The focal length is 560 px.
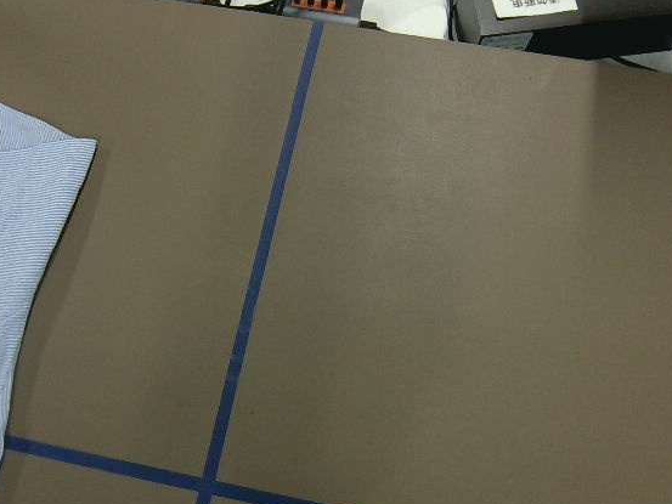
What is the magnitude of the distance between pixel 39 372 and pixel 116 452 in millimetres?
88

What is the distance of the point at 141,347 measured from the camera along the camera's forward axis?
1.426 ft

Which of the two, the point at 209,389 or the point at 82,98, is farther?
the point at 82,98

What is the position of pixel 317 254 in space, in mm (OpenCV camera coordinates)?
(-15, 2, 454)

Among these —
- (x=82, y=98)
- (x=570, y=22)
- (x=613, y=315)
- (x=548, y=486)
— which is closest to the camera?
(x=548, y=486)

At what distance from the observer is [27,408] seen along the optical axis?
1.388ft

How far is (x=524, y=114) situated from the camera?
48.5 centimetres

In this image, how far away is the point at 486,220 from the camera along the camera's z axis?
46.2cm

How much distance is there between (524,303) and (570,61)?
0.222 metres

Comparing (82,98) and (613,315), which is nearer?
(613,315)

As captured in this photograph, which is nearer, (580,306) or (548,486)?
(548,486)

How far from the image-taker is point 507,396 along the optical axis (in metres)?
0.427

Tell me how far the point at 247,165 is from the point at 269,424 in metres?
0.211

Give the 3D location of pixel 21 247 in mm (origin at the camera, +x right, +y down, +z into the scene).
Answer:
(-254, -4, 446)

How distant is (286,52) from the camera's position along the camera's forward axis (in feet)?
1.642

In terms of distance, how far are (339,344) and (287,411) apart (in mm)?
64

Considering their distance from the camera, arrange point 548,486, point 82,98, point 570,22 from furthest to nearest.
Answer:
point 570,22 → point 82,98 → point 548,486

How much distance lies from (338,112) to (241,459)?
0.960 feet

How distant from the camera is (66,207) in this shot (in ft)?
1.495

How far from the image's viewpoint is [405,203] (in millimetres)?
465

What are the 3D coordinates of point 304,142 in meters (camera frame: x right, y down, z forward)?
(-0.027, -0.093, 0.479)

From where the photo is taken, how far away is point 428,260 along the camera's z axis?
1.488 ft

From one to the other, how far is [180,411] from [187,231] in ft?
0.467
